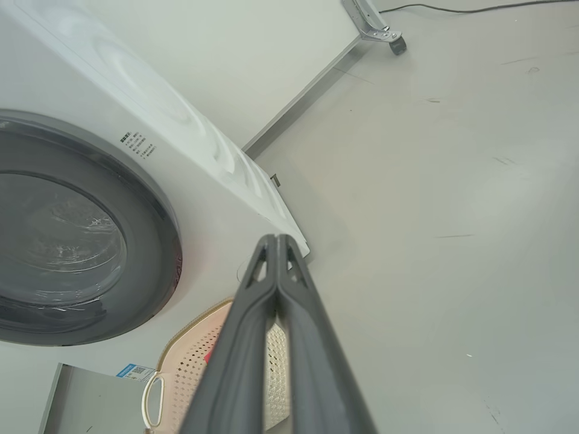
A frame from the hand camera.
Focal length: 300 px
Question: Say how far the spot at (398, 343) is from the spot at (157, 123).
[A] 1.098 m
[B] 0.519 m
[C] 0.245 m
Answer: B

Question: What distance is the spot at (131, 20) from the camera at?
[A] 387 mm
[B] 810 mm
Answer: B

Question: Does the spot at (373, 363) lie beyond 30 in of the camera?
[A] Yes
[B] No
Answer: B

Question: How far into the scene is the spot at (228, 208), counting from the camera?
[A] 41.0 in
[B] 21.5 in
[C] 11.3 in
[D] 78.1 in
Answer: B

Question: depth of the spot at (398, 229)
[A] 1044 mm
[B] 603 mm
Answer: B

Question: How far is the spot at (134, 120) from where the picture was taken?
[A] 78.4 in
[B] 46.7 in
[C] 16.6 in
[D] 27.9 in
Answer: C

